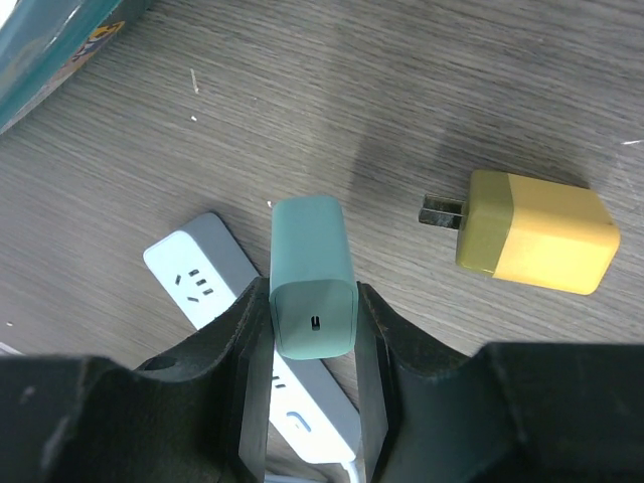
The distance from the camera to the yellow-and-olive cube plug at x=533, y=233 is 122 millimeters.
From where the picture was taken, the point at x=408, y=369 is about 64 millimeters away.
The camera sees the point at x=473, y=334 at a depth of 197 millimeters.
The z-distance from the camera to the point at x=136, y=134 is 212 millimeters.
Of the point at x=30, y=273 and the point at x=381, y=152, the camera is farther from the point at x=30, y=273.
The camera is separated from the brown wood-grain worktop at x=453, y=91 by 148 millimeters.
